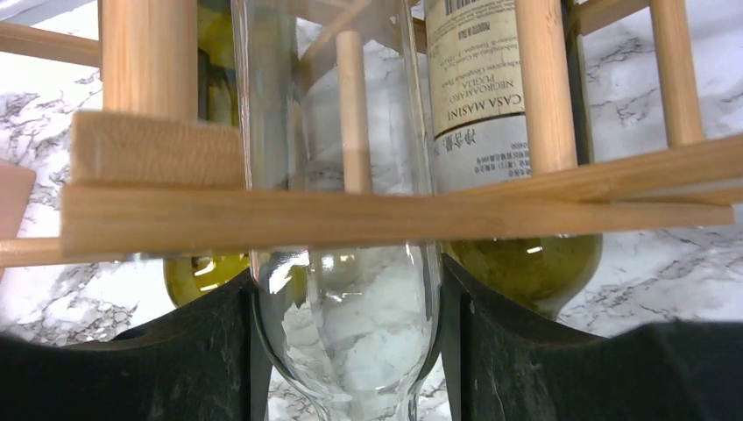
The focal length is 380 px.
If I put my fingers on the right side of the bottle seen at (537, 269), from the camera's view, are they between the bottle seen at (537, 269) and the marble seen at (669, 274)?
Yes.

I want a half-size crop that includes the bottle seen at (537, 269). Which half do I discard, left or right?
Left.

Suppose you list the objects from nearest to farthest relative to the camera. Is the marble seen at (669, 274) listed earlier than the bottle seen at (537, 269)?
No.

